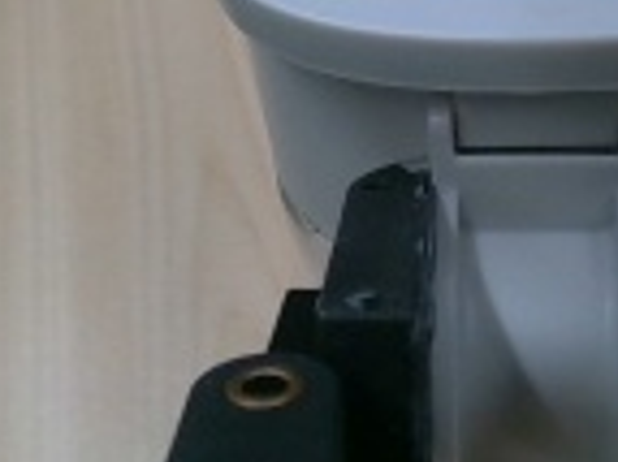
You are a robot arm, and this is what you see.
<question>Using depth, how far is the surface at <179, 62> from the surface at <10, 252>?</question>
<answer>2.6 in</answer>
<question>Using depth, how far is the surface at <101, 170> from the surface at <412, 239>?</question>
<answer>6.5 in</answer>
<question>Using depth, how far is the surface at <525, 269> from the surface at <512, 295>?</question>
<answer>0.1 in</answer>
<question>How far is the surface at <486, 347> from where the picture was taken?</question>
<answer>3.5 in</answer>
